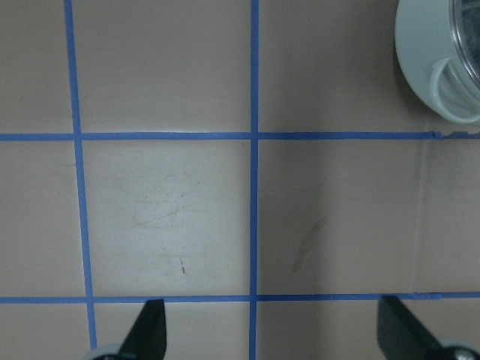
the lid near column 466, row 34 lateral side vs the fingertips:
Right.
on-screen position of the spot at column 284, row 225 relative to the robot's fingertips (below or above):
Above.
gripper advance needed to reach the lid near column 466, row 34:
203 mm.
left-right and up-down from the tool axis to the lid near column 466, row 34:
Right: 211 mm, up: 184 mm.
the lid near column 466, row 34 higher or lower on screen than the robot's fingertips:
Higher.
